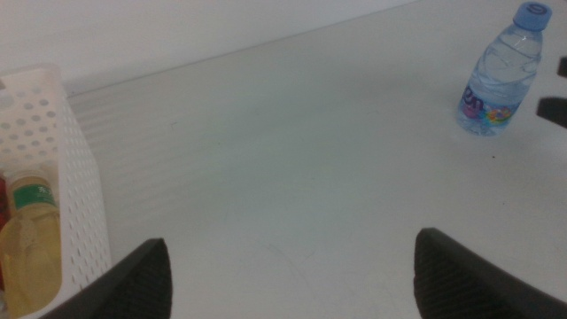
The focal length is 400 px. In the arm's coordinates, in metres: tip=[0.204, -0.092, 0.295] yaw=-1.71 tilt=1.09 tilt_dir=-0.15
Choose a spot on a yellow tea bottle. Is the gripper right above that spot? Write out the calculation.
Yellow tea bottle: pixel (30, 235)
Going straight down, the gripper lands: below the image
Gap right in the image ≈ -0.229 m
Gap up in the image ≈ 0.139 m
Image right, in the arm's axes = (cos(yaw), sin(yaw)) = (cos(-1.71), sin(-1.71)) = (-0.139, -0.990)
Image up, in the arm's axes = (-sin(yaw), cos(yaw)) = (0.990, -0.139)
Move = gap right · image right + gap up · image up = -0.229 · (-0.139, -0.990) + 0.139 · (0.990, -0.139) = (0.169, 0.207) m
Target = tip + move = (0.204, -0.092) + (0.169, 0.207) = (0.373, 0.115) m
Length of the move = √(0.169² + 0.207²) = 0.267 m
Lined up (within 0.02 m)? 0.267 ≥ 0.02, so no
